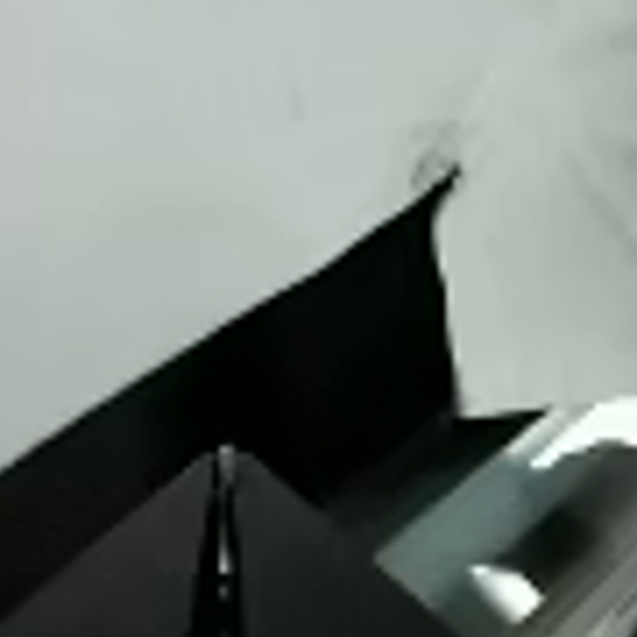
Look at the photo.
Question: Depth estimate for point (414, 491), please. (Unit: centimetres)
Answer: 70.6 cm

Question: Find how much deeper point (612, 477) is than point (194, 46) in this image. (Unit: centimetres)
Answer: 20.1 cm

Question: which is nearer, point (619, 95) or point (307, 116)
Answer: point (307, 116)

